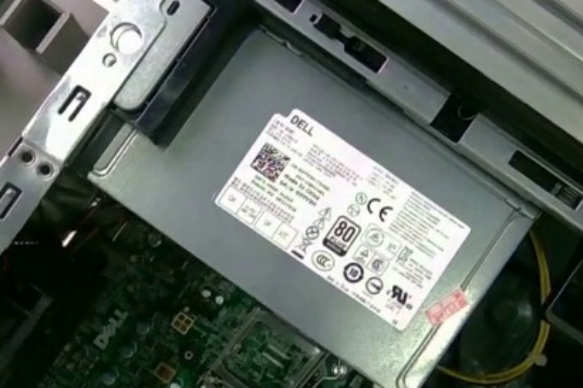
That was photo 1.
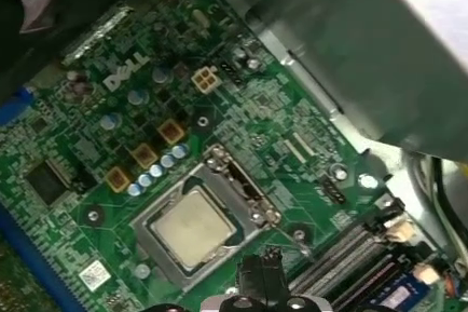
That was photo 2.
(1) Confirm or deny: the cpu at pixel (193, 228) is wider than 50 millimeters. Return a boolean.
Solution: false
